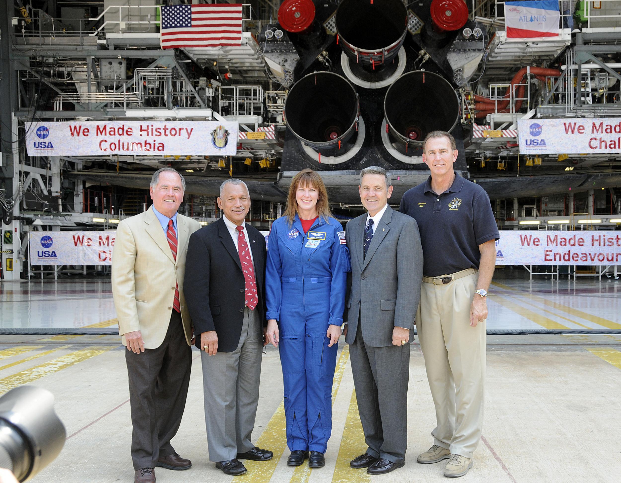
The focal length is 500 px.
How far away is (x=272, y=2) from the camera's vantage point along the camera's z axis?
17.9 meters

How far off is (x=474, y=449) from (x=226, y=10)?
1215 cm

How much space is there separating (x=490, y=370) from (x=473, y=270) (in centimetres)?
244

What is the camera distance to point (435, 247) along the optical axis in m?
3.21

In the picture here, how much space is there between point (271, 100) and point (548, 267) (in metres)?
12.8

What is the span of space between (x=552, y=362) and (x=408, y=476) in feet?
10.8

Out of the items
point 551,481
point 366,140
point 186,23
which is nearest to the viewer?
point 551,481

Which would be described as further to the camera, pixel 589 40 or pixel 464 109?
pixel 589 40

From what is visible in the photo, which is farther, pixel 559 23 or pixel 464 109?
pixel 559 23

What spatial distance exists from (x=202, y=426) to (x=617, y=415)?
3.19 m

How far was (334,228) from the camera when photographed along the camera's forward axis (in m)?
3.29

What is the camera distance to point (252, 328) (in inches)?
128

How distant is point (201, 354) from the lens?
10.5 ft

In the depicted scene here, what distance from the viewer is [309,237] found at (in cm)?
324

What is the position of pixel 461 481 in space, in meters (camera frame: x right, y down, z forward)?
(0.87, 1.38, 2.85)

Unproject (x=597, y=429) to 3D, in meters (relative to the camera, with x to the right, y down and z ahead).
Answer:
(2.05, 1.34, 3.54)

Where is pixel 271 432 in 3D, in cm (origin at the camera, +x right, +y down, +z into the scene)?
(-29, 142, 370)

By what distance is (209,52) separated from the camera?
45.6 ft

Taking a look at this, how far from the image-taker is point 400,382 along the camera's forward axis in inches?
123

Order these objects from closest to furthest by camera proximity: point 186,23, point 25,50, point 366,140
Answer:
1. point 366,140
2. point 186,23
3. point 25,50

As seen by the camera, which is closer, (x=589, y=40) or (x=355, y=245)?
(x=355, y=245)

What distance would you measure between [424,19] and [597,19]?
9237 mm

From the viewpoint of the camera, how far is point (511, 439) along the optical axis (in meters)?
3.43
